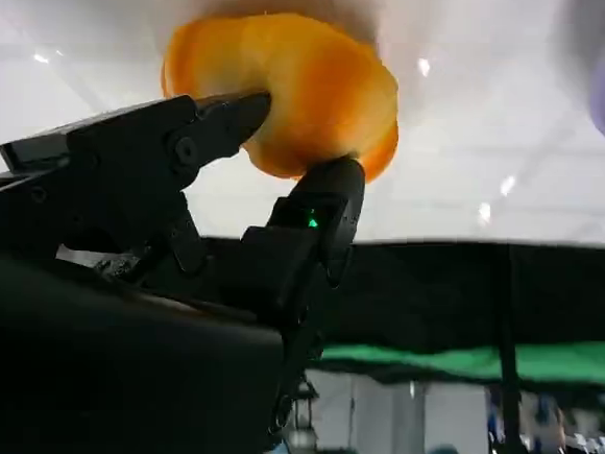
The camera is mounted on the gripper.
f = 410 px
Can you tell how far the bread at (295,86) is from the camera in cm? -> 13.8
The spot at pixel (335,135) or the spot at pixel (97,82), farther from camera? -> spot at pixel (97,82)
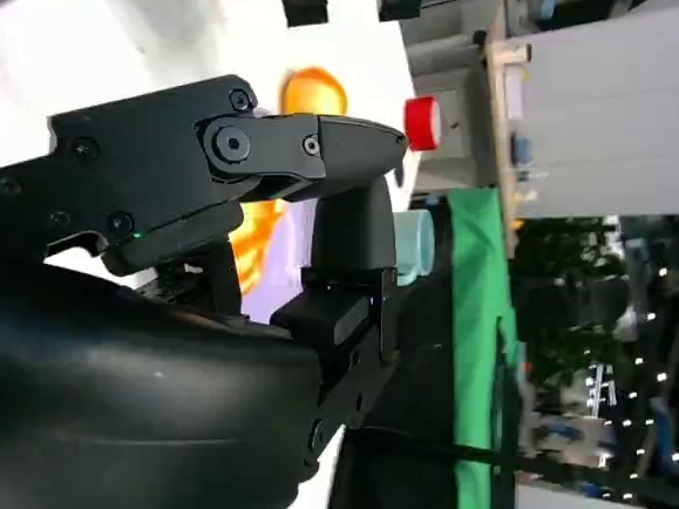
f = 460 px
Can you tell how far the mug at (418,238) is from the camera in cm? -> 52.6
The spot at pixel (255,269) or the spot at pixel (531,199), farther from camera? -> spot at pixel (531,199)
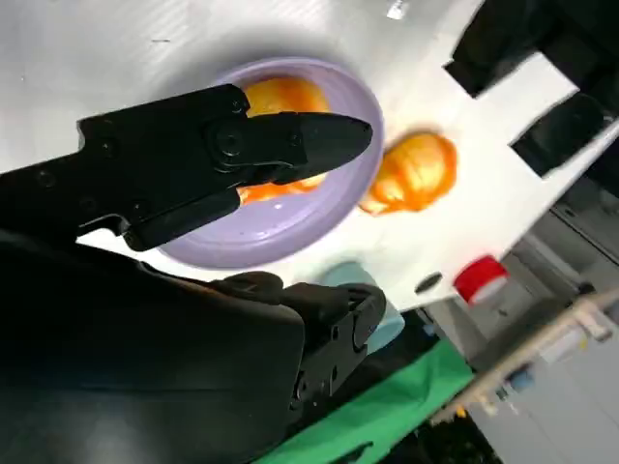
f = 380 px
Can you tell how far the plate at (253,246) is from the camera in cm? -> 35.1
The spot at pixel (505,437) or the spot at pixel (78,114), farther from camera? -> spot at pixel (505,437)
